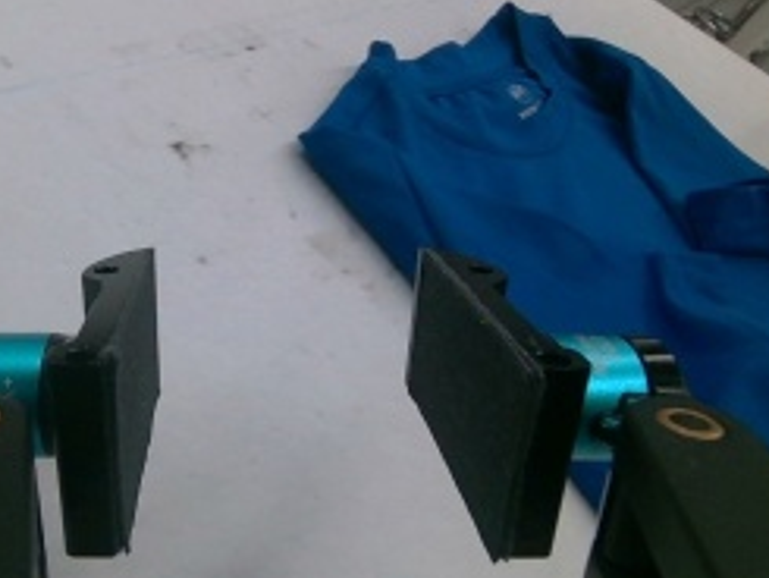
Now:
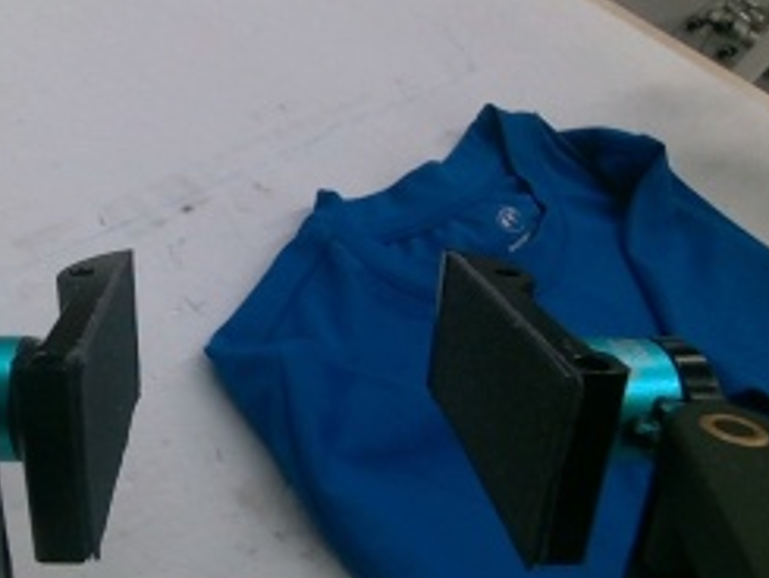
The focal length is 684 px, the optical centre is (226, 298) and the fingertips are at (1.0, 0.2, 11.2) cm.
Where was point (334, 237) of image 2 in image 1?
[389, 77]
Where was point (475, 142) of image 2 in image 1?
[491, 35]
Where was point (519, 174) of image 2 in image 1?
[529, 65]
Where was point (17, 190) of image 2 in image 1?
[107, 13]
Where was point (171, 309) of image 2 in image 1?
[244, 115]
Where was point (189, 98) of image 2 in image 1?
out of view
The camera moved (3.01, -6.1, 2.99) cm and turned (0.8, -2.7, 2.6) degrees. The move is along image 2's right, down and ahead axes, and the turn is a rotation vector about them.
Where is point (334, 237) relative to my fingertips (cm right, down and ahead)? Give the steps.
Same point in image 1: (389, 77)
Lens distortion: small
Without the rotation = (389, 77) rotated by (-0.8, 2.7, -2.6) degrees = (413, 77)
Parallax in y = 77 - 237 = -160 px
Pixels from centre = 77 - 298 = -221 px
Depth = (focal length * move down - pixels from centre * move ahead) / parallax = (684 * (-6.1) - (-221) * 2.99) / (-160) = (-4172.4 - (-660.79)) / (-160) = -3511.61 / (-160) = 21.9 cm
Right of the camera = (x - centre x) * depth / focal length = (334 - 226) * 21.9 / 684 = 3.5 cm
Down from the camera = (y - centre y) * depth / focal length = (237 - 298) * 21.9 / 684 = -2.0 cm
From the fingertips = (right, down, depth) - fingertips = (3.5, -2.0, 21.9) - (1.0, 0.2, 11.2) = (2.5, -2.2, 10.7) cm
Between the fingers? no
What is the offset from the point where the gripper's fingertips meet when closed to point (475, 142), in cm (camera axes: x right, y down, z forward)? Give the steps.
Same point in image 1: (491, 35)
Lens distortion: small
Without the rotation = (491, 35) rotated by (-0.8, 2.7, -2.6) degrees = (515, 28)
Parallax in y = 28 - 142 = -114 px
Pixels from centre = 28 - 298 = -270 px
Depth = (focal length * move down - pixels from centre * move ahead) / parallax = (684 * (-6.1) - (-270) * 2.99) / (-114) = (-4172.4 - (-807.3)) / (-114) = -3365.1 / (-114) = 29.5 cm
Right of the camera = (x - centre x) * depth / focal length = (475 - 226) * 29.5 / 684 = 10.7 cm
Down from the camera = (y - centre y) * depth / focal length = (142 - 298) * 29.5 / 684 = -6.7 cm
From the fingertips = (right, down, depth) - fingertips = (10.7, -6.7, 29.5) - (1.0, 0.2, 11.2) = (9.7, -6.9, 18.3) cm
Between the fingers? no
